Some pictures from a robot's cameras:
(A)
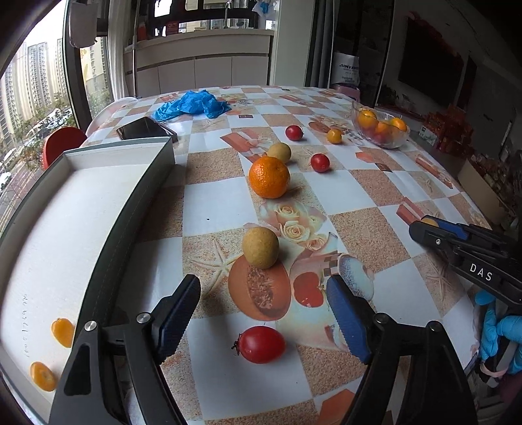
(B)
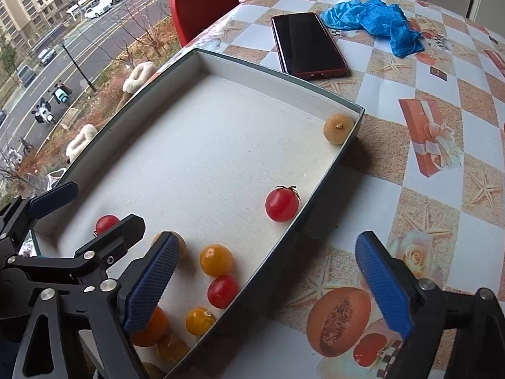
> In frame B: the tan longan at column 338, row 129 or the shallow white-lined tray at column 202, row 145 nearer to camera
the tan longan
